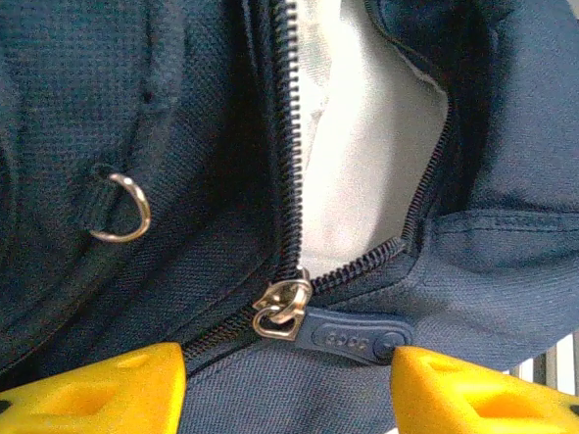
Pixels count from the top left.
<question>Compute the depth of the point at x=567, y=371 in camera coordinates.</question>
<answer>0.229 metres</answer>
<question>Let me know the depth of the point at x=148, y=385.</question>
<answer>0.071 metres</answer>
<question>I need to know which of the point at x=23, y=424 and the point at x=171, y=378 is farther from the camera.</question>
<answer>the point at x=171, y=378</answer>
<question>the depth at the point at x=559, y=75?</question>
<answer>0.124 metres</answer>
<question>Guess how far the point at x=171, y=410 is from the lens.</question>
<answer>0.084 metres</answer>
